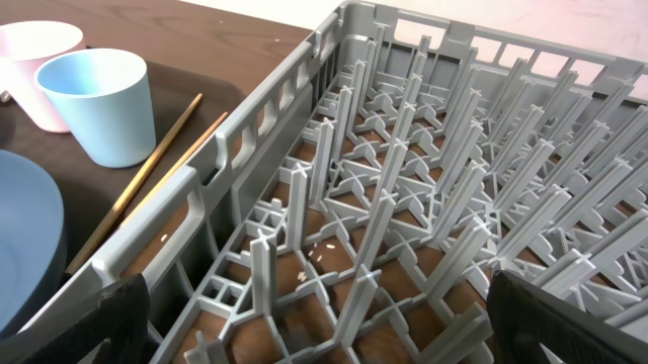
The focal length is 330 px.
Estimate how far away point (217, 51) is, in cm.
48.3
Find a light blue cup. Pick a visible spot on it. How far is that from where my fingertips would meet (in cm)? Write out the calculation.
Where the fingertips would meet: pixel (319, 301), depth ~ 9.5 cm
Light blue cup: pixel (101, 106), depth ~ 24.1 cm
Forward = object depth - fingertip depth = 24.1 - 9.5 = 14.6 cm
Right of the fingertips ~ -16.2 cm
Down from the fingertips ~ -9.0 cm
Straight-line distance = sqrt(forward**2 + right**2 + down**2) = sqrt(14.6**2 + (-16.2)**2 + (-9.0)**2) = 23.6 cm
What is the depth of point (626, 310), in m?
0.231
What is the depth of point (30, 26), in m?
0.294
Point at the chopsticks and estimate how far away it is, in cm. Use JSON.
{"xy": [145, 170], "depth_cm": 28.9}
